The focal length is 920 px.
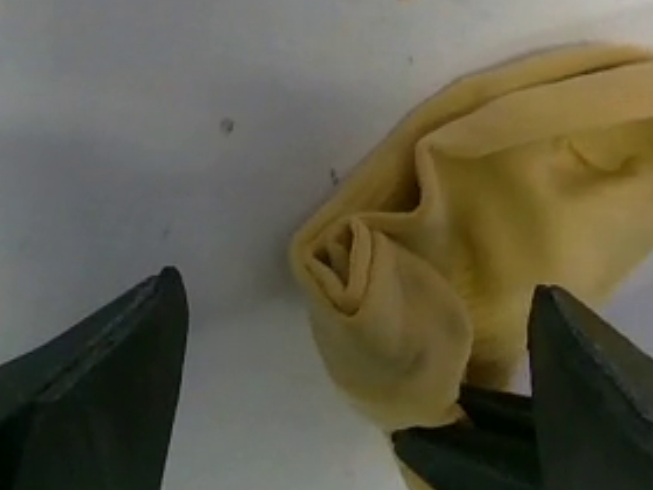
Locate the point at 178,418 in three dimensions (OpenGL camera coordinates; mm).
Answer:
(-30, -35, -190)

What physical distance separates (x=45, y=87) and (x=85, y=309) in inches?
1.65

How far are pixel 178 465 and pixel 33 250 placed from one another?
0.059 m

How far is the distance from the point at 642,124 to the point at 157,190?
0.343 ft

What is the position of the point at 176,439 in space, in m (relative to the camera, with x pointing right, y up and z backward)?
(-0.030, -0.040, -0.192)

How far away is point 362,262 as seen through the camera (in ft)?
0.563

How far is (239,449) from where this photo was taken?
0.201 meters

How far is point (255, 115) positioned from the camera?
17.2 centimetres

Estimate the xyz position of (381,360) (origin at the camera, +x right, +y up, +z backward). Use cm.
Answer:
(1.1, -2.2, -17.4)

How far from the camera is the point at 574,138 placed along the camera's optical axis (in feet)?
0.623

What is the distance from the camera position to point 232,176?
17.4 centimetres

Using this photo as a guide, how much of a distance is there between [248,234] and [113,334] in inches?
2.59

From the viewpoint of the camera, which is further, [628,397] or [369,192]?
[369,192]

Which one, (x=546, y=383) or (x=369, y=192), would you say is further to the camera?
(x=369, y=192)

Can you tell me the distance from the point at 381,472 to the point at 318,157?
85 mm

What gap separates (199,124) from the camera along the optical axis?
16.7 cm

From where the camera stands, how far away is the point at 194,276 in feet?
0.587

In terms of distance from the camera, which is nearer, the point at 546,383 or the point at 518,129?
the point at 546,383

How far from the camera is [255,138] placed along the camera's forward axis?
0.174 meters

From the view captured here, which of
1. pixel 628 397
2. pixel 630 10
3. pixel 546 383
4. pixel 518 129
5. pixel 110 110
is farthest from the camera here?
pixel 630 10

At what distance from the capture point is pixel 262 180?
178mm

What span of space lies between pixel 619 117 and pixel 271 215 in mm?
76

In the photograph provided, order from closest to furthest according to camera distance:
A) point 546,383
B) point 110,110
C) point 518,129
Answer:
1. point 546,383
2. point 110,110
3. point 518,129
